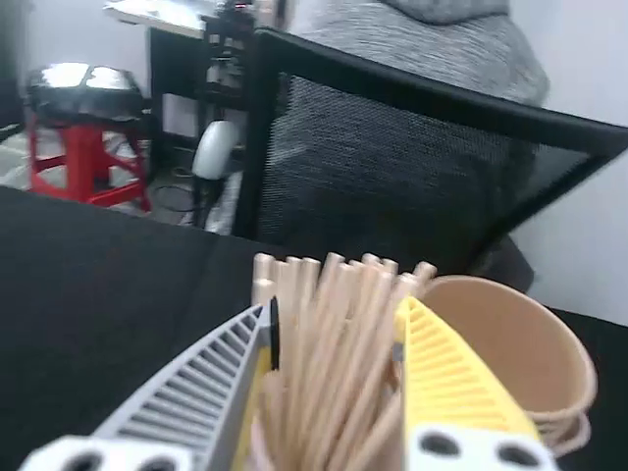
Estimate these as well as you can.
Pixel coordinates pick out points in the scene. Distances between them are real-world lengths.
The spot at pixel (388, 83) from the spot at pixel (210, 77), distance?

~93.8cm

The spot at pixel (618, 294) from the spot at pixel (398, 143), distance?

~76.3cm

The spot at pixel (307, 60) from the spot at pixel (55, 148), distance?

~169.3cm

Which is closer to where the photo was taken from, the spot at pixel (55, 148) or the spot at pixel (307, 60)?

The spot at pixel (307, 60)

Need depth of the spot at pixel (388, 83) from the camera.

~43.7cm

